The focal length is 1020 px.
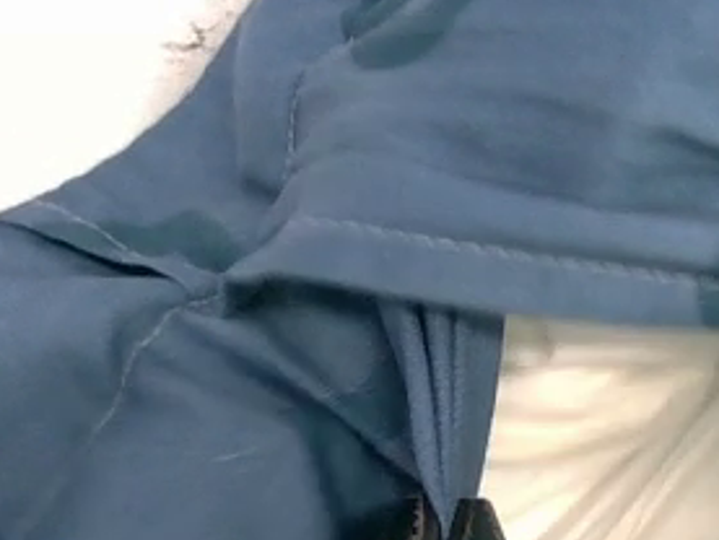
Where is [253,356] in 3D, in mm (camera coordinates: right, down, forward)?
(-16, 14, 165)

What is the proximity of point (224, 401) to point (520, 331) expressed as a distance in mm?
50

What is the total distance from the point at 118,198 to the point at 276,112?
3.6 cm

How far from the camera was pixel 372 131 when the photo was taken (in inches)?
6.18

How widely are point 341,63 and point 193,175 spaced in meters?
0.042

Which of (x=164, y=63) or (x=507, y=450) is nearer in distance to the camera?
(x=507, y=450)

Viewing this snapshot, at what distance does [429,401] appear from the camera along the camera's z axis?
14.4cm

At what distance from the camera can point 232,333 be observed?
16.7 centimetres

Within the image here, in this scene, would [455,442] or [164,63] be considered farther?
[164,63]

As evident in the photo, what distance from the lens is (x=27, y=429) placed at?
178 millimetres

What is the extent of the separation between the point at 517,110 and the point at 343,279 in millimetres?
34

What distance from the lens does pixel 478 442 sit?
143 millimetres

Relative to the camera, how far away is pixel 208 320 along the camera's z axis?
170 millimetres

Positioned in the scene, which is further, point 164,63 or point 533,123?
point 164,63

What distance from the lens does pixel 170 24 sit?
260 millimetres

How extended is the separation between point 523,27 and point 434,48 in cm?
1.4

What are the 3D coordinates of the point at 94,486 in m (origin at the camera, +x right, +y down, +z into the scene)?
(-0.043, 0.036, 0.172)

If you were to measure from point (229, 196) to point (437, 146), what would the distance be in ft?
0.167

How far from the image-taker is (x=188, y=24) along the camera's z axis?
0.859 ft

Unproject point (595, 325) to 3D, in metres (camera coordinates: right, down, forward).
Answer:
(0.036, 0.008, 0.151)

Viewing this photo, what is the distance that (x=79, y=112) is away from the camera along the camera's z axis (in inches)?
9.85
